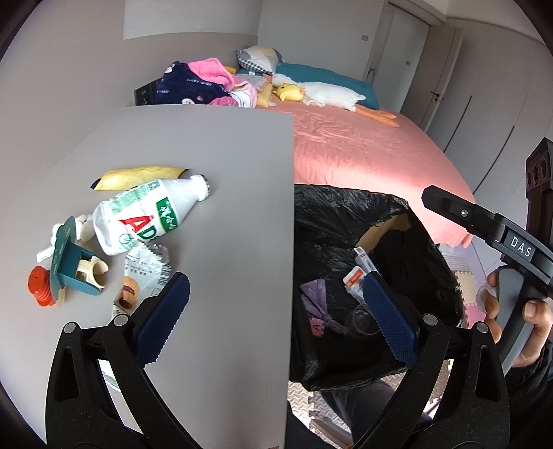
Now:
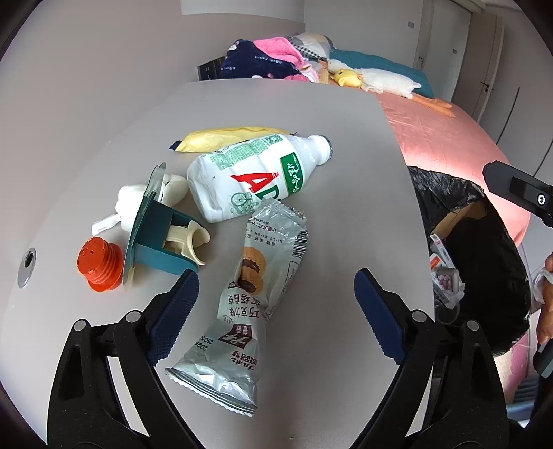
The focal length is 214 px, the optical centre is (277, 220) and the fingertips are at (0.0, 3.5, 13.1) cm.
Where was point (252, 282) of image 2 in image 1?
[129, 302]
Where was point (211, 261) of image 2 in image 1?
[110, 284]
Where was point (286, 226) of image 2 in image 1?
[153, 261]
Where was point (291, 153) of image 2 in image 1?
[165, 198]
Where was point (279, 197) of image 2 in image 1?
[157, 234]
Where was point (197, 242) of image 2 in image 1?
[98, 271]
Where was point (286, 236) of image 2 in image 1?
[154, 268]
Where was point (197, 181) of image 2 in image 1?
[97, 224]
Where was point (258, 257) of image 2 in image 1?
[133, 284]
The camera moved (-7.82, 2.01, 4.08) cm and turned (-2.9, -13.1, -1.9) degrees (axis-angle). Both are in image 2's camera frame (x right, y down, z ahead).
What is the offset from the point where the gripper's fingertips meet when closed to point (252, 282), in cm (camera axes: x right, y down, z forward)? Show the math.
Same point in image 1: (129, 302)
Lens distortion: too large to triangulate
Depth ≈ 13.0 cm
Right of the camera ≈ -1.6 cm
Down from the camera ≈ 3.9 cm
Offset = (right, down, depth) - fingertips = (-1.6, 3.9, 13.0) - (0.0, 3.5, 13.1) = (-1.6, 0.4, -0.1) cm
Between the fingers? yes
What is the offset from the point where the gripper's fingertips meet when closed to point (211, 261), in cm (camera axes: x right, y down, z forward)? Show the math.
Same point in image 1: (110, 284)
Lens distortion: too large to triangulate
Depth ≈ 15.2 cm
Right of the camera ≈ -4.9 cm
Down from the camera ≈ 3.1 cm
Offset = (right, down, depth) - fingertips = (-4.9, 3.1, 15.2) - (0.0, 3.5, 13.1) = (-4.9, -0.4, 2.1) cm
Between the fingers? no
